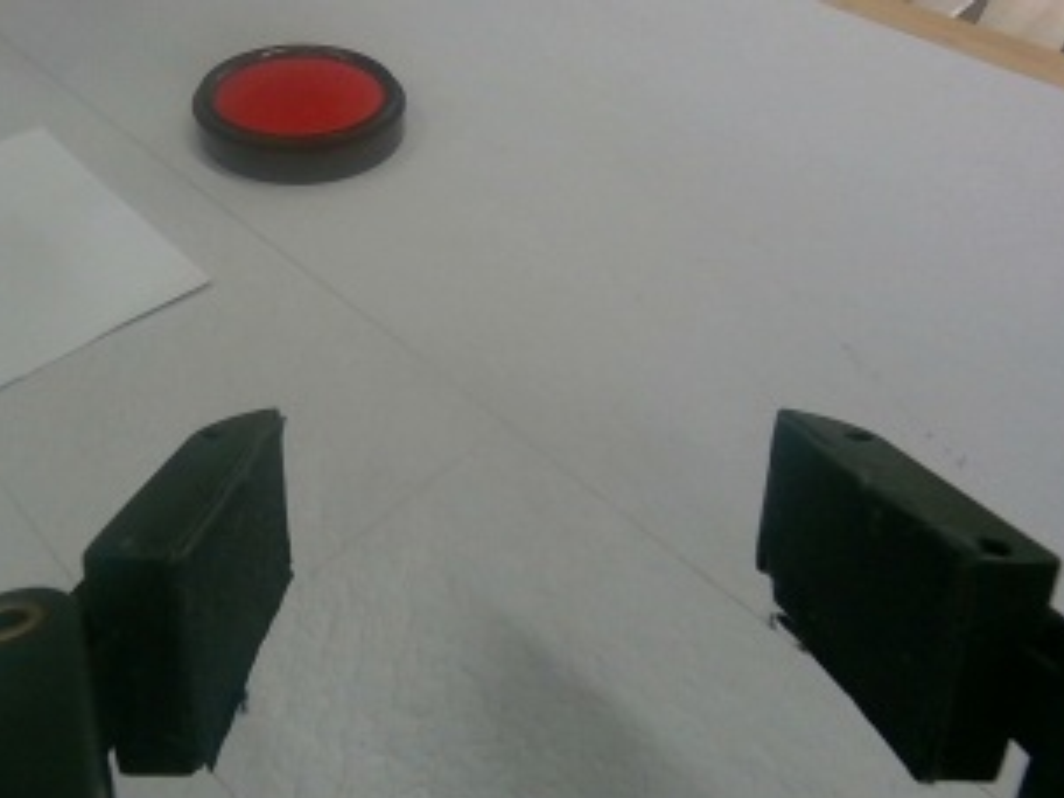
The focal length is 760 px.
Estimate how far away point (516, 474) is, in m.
0.169
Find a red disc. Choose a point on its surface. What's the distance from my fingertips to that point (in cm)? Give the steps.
Where the fingertips would meet: at (517, 463), depth ≈ 11.2 cm
Red disc: at (295, 96), depth ≈ 24.9 cm
Ahead = object depth − fingertip depth = 24.9 − 11.2 = 13.7 cm
Right of the fingertips ≈ -6.2 cm
Down from the fingertips ≈ -11.2 cm
Distance = √(ahead² + right² + down²) = √(13.7² + (-6.2)² + (-11.2)²) = 18.8 cm
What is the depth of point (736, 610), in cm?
15.0
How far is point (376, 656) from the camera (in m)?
0.141
